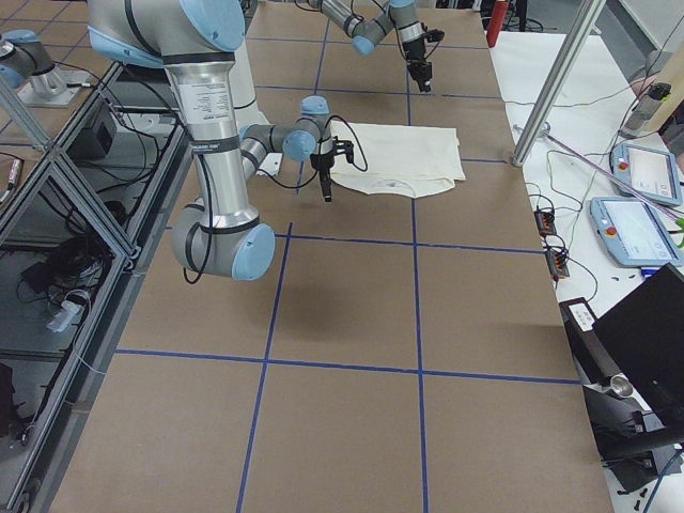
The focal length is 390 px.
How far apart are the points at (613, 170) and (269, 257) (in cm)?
145.6
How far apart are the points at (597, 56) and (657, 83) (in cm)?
60.7
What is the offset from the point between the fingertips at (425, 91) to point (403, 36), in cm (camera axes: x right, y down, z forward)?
-10.0, -14.1, -10.9
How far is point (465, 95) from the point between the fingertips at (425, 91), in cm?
33.8
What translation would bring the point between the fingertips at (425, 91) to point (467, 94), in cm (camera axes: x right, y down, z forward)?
23.2, -8.6, 24.7
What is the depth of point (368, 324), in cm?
108.2
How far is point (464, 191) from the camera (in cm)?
136.8
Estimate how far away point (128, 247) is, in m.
2.126
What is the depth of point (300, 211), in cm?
131.1
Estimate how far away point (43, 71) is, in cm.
163.9
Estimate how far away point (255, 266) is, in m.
0.773
